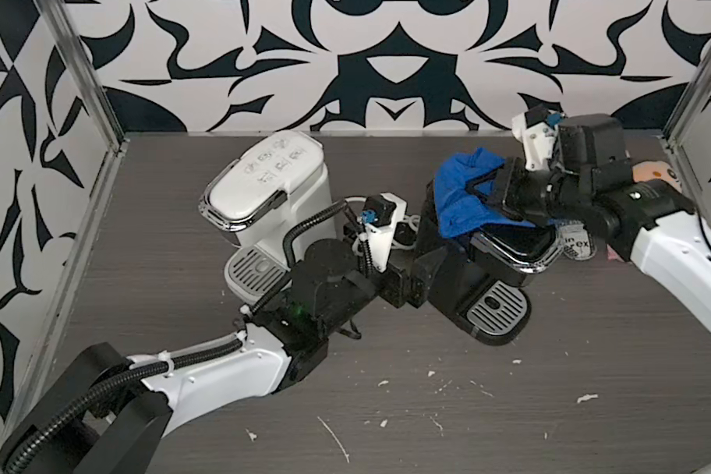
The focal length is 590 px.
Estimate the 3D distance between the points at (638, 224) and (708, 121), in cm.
74.6
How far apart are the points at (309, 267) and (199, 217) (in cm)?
25.7
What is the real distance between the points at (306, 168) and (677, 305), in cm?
51.2
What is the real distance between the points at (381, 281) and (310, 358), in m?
0.136
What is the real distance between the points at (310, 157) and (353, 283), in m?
0.291
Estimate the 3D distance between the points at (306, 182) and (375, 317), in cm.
26.2
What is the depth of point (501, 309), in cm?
95.1
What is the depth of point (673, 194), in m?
0.596
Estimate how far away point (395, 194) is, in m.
0.727
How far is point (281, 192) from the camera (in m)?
0.832
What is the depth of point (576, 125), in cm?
63.3
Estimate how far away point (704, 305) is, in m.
0.521
